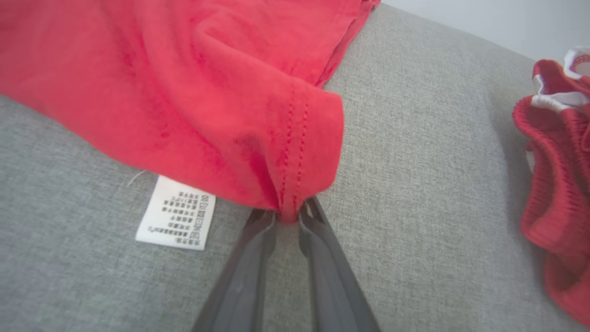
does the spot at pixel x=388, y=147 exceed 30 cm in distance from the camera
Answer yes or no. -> no
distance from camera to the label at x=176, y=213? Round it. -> about 9 cm
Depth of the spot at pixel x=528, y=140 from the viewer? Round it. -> about 15 cm
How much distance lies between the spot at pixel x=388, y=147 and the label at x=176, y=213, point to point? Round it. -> about 11 cm
